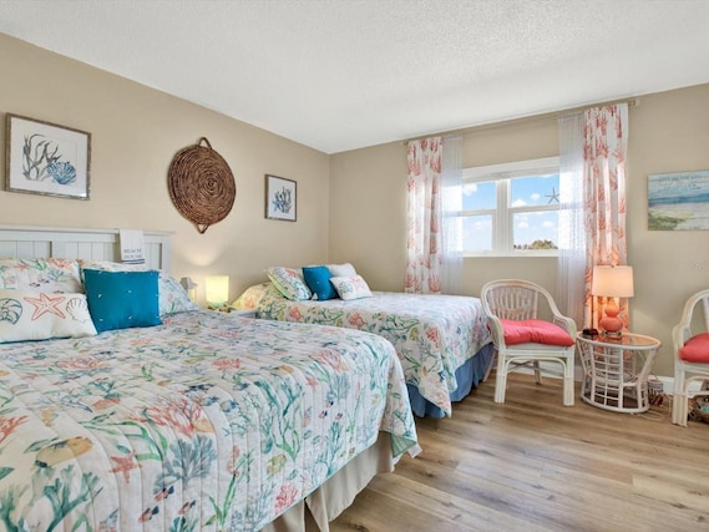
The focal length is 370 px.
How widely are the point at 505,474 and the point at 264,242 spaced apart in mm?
2942

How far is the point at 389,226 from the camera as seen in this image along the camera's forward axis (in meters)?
4.40

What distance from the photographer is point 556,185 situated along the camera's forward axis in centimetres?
359

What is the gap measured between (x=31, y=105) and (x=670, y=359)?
4973 millimetres

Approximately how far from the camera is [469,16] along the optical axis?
6.87 ft

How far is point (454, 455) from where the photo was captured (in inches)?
82.6

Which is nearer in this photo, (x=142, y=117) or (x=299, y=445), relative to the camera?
(x=299, y=445)

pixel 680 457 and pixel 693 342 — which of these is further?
pixel 693 342

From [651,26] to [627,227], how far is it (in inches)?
61.8

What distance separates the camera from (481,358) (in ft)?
11.0

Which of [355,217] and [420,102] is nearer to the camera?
[420,102]

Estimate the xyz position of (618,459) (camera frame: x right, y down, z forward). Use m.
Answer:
(1.42, 1.05, 2.08)

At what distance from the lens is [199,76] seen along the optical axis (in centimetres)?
270

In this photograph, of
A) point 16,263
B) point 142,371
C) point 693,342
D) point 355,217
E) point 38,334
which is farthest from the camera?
point 355,217

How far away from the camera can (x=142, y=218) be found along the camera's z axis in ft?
9.28

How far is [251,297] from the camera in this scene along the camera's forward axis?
3.44m

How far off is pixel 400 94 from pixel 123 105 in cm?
213

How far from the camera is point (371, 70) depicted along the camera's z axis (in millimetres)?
2662

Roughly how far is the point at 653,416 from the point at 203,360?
2.98 metres

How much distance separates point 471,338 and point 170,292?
2.29 metres

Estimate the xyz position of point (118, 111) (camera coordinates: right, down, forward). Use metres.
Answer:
(-1.73, -1.14, 2.66)

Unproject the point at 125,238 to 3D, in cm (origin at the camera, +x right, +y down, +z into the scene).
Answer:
(-166, -20, 261)

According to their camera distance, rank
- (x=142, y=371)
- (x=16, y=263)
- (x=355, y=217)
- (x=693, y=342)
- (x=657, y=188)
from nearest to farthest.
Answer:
(x=142, y=371), (x=16, y=263), (x=693, y=342), (x=657, y=188), (x=355, y=217)
